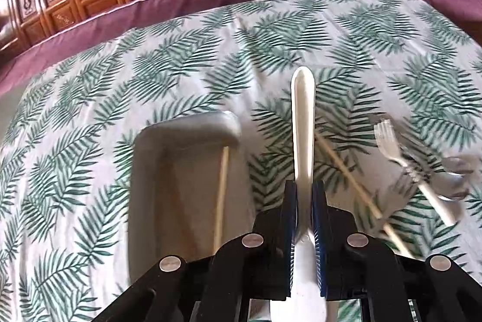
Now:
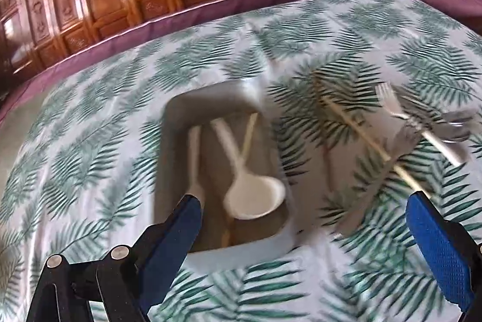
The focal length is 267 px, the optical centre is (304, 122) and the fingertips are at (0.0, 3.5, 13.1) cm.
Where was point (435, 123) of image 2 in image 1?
[433, 171]
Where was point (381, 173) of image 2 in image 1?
[369, 232]
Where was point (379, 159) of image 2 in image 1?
[369, 216]
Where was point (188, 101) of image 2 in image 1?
[161, 131]
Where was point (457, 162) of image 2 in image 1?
[450, 220]
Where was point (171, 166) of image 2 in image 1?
[144, 211]
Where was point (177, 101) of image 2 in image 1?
[149, 130]
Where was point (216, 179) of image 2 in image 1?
[191, 226]
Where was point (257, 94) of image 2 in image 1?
[240, 123]
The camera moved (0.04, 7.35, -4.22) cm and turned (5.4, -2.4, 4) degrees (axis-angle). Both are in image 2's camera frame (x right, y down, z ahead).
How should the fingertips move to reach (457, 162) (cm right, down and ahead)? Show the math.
In image 1: (450, 220)
Lens distortion: too large to triangulate
Estimated depth ~ 27.1 cm
Right of the camera ~ 17.8 cm
Down from the camera ~ 4.6 cm
From the fingertips = (right, down, depth) - fingertips = (17.8, 4.6, 27.1) - (0.0, 3.5, 13.1) = (17.8, 1.1, 14.0) cm
Between the fingers? no
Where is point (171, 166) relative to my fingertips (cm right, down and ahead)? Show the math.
In image 1: (144, 211)
Lens distortion: too large to triangulate
Estimated depth ~ 26.4 cm
Right of the camera ~ -14.6 cm
Down from the camera ~ 4.9 cm
From the fingertips = (right, down, depth) - fingertips = (-14.6, 4.9, 26.4) - (0.0, 3.5, 13.1) = (-14.6, 1.4, 13.3) cm
Between the fingers? no
